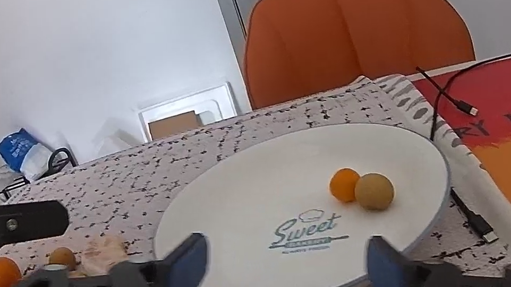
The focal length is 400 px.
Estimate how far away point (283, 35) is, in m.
0.773
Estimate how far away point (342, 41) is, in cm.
81.4
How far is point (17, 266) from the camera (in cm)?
31.2
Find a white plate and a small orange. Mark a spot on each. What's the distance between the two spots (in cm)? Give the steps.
White plate: pixel (269, 193), depth ≈ 33.0 cm
Small orange: pixel (342, 185), depth ≈ 28.6 cm
Offset in the image plane ≈ 5.6 cm
Depth offset = 33.0 - 28.6 = 4.4 cm
Distance = √(offset in the image plane² + depth offset²) = √(5.6² + 4.4²) = 7.1 cm
